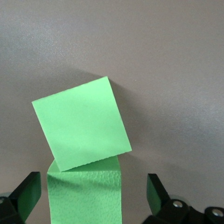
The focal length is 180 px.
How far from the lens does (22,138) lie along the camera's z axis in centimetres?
19.8

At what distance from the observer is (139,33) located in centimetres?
18.4

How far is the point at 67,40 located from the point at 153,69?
9.4 cm

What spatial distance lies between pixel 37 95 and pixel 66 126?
0.258 ft

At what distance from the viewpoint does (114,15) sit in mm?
181

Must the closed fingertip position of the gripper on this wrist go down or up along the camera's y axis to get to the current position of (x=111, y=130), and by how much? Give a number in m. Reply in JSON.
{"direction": "up", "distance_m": 0.050}

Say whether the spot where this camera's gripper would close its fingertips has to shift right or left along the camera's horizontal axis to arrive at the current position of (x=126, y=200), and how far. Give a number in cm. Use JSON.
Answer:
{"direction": "right", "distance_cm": 3.3}

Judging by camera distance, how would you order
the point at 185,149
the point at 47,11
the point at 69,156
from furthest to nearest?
the point at 185,149 → the point at 47,11 → the point at 69,156

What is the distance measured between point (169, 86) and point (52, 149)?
0.13 m

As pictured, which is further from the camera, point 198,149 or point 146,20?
point 198,149

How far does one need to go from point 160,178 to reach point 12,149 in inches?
6.77

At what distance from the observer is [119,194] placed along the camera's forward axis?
142mm

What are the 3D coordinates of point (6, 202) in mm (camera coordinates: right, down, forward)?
(-62, 53, 103)

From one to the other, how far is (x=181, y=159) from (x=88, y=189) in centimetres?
11.6

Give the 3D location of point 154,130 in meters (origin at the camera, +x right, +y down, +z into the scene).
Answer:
(0.046, 0.021, 0.199)

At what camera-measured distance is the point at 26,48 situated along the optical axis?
0.18m

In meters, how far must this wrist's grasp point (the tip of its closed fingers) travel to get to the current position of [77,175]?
0.03

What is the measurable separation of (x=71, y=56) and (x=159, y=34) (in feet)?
0.30

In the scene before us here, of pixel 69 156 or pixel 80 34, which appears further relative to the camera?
pixel 80 34

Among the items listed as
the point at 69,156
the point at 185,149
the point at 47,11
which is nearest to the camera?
the point at 69,156

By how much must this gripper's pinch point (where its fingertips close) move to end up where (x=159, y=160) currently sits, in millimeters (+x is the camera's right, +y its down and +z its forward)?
(69, -10, 41)

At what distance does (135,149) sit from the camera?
20.2cm

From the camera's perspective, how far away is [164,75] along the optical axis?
0.19m

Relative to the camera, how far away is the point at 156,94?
7.62 inches

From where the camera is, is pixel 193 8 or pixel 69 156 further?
pixel 193 8

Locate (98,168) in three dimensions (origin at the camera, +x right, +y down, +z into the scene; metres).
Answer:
(-0.011, 0.045, 0.144)

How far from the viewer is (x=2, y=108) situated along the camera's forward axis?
0.631 ft
